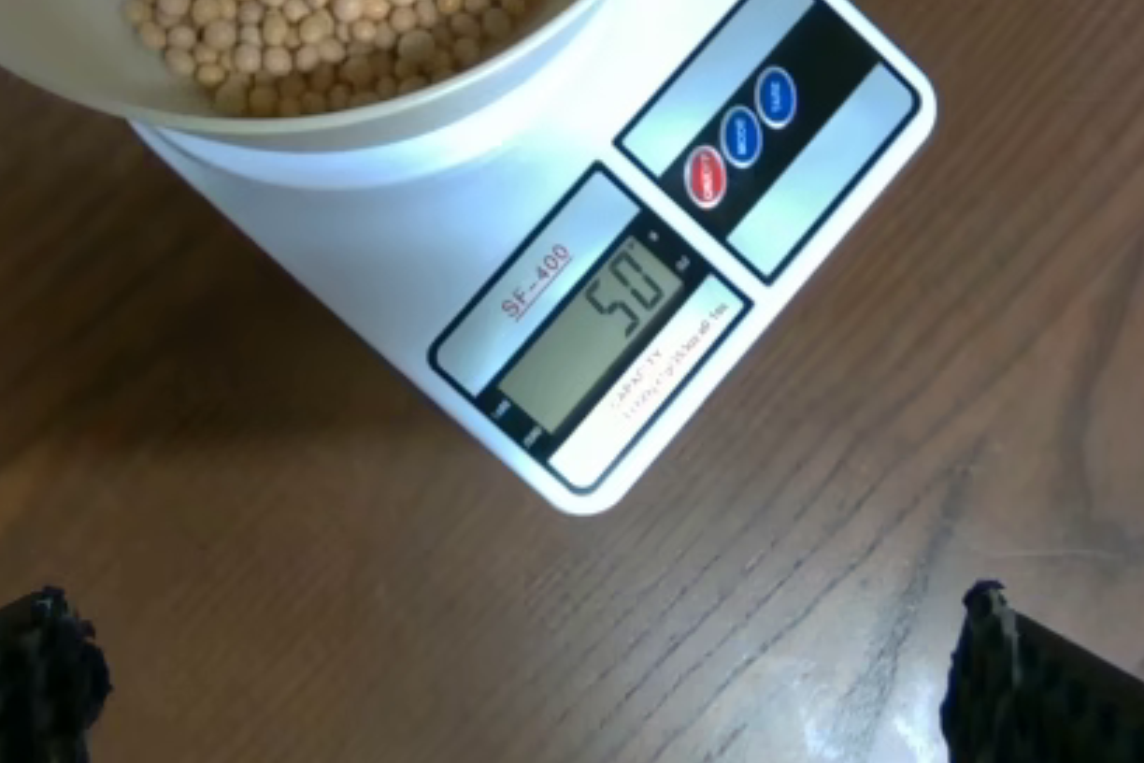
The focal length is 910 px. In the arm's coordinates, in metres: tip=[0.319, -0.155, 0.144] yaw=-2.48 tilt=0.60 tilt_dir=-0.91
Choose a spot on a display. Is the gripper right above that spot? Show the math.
Display: pixel (626, 295)
Spot straight below the gripper: (528, 541)
Gap right in the picture ≈ 0.024 m
Gap up in the picture ≈ 0.065 m
Picture right, in the arm's axes = (cos(yaw), sin(yaw)) = (cos(-2.48), sin(-2.48)) = (-0.789, -0.614)
Picture up, in the arm's axes = (-sin(yaw), cos(yaw)) = (0.614, -0.789)
Move = gap right × picture right + gap up × picture up = 0.024 × (-0.789, -0.614) + 0.065 × (0.614, -0.789) = (0.021, -0.066) m
New position = tip + move = (0.319, -0.155) + (0.021, -0.066) = (0.340, -0.221) m
Length of the move = √(0.021² + (-0.066)²) = 0.069 m
Lined up (within 0.02 m)? 0.069 ≥ 0.02, so no
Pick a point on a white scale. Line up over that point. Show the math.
White scale: pixel (564, 279)
Spot straight below the gripper: (528, 541)
Gap right in the picture ≈ 0.008 m
Gap up in the picture ≈ 0.069 m
Picture right, in the arm's axes = (cos(yaw), sin(yaw)) = (cos(-2.48), sin(-2.48)) = (-0.789, -0.614)
Picture up, in the arm's axes = (-sin(yaw), cos(yaw)) = (0.614, -0.789)
Move = gap right × picture right + gap up × picture up = 0.008 × (-0.789, -0.614) + 0.069 × (0.614, -0.789) = (0.036, -0.059) m
New position = tip + move = (0.319, -0.155) + (0.036, -0.059) = (0.355, -0.214) m
Length of the move = √(0.036² + (-0.059)²) = 0.069 m
Lined up before moving (within 0.02 m)? 0.069 ≥ 0.02, so no
